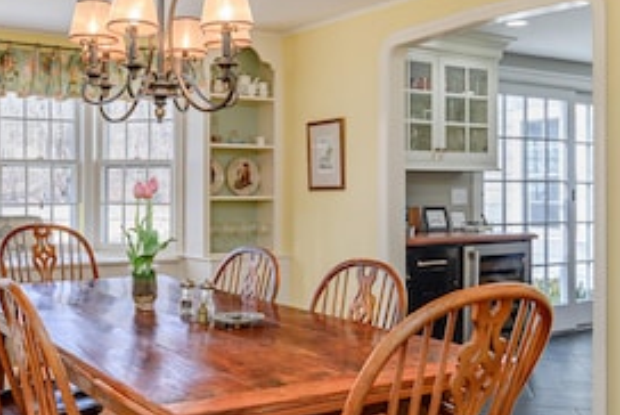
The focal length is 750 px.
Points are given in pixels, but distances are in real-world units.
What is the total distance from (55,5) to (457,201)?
337 cm

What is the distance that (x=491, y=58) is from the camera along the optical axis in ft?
18.6

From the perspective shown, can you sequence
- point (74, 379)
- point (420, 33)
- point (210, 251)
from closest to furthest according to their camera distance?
point (74, 379)
point (420, 33)
point (210, 251)

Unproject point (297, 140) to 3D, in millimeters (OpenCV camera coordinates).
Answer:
(-103, -468, 5208)

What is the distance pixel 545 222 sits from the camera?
21.7ft

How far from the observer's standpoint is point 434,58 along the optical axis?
5314mm

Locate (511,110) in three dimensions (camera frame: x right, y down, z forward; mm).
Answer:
(1620, -794, 6320)

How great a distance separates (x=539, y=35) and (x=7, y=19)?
365 cm

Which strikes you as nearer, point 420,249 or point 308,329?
point 308,329

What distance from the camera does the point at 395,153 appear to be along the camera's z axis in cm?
448

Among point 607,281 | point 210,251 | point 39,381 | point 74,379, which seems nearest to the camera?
point 39,381

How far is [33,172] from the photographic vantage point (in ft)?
15.9

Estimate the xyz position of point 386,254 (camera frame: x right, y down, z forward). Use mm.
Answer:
(436, 276, 4510)

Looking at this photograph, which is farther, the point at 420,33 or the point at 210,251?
the point at 210,251

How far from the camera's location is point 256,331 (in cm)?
248

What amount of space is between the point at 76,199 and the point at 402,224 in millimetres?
2214

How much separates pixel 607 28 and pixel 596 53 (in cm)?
11

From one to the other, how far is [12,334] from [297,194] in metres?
3.36

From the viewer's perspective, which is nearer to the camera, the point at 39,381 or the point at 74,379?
the point at 39,381

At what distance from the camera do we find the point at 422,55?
5.25 meters

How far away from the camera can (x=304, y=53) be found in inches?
202

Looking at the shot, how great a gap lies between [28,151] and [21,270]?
4.21 feet

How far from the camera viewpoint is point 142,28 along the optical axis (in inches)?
98.0
